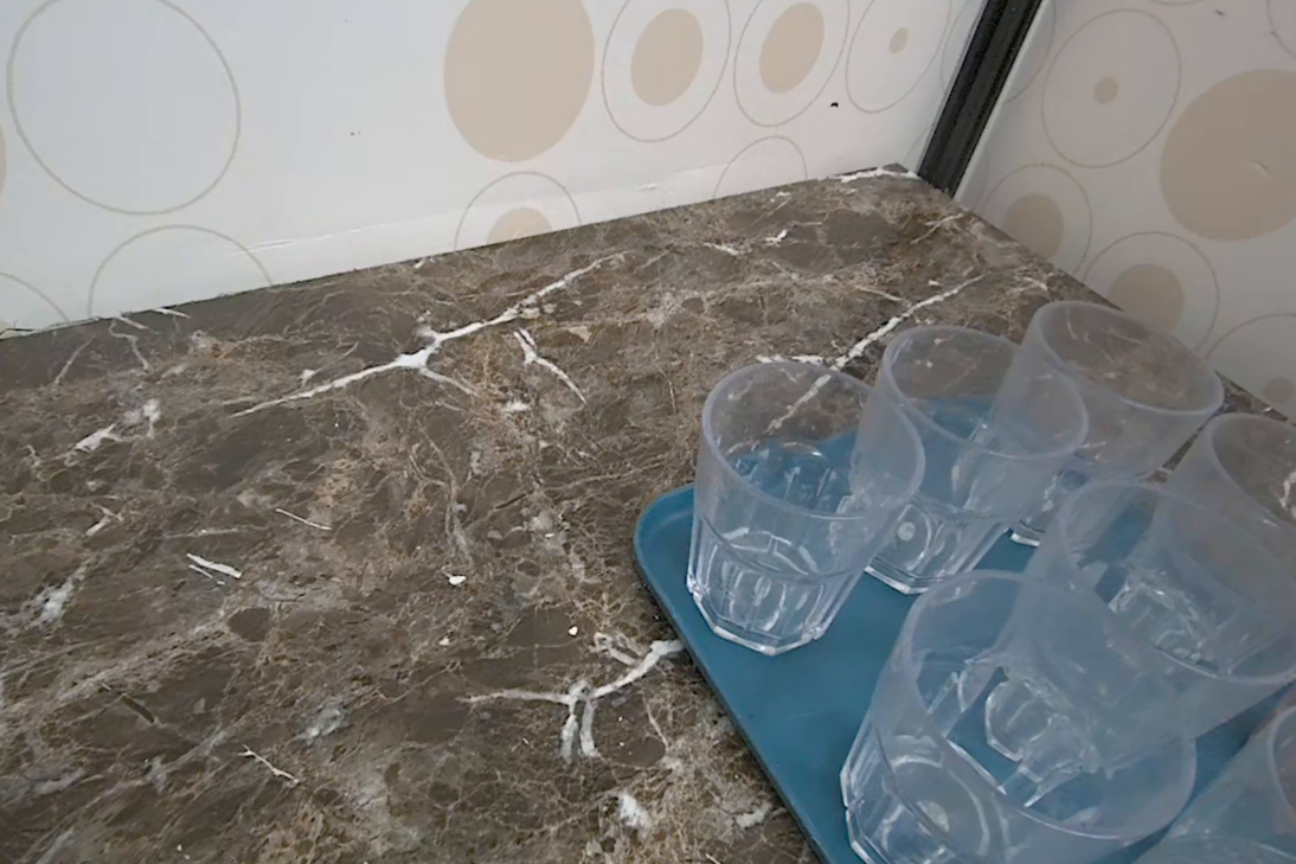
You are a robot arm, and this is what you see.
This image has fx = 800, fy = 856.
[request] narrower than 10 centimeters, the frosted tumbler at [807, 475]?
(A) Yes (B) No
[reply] (A)
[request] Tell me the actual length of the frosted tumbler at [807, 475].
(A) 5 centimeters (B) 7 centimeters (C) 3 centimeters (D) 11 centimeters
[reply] (D)
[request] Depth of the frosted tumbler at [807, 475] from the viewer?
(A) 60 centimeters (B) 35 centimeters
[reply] (B)
